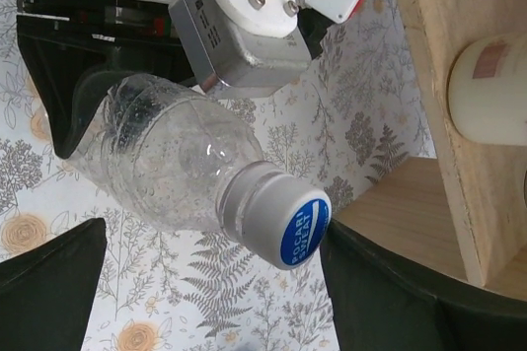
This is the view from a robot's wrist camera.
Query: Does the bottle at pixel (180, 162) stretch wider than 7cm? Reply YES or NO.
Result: NO
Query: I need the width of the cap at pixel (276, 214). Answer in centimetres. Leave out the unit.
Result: 3.7
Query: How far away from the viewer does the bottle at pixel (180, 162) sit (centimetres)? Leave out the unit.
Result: 14.7
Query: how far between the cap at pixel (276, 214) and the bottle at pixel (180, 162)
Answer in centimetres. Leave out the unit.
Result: 4.4
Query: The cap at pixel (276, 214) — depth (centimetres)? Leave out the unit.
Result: 12.3
